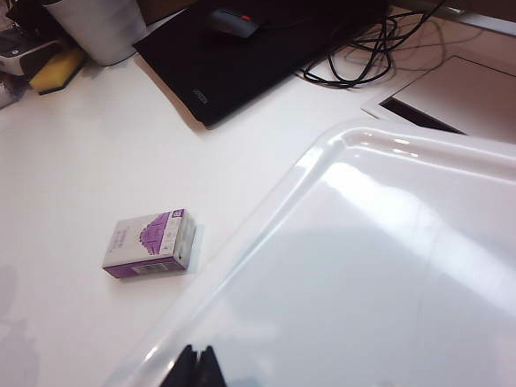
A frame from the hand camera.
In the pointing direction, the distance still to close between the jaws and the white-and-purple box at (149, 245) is 8.6 in.
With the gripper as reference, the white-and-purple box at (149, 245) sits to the left.
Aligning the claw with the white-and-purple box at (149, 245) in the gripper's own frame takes 2.9 in left and 5.2 in down.
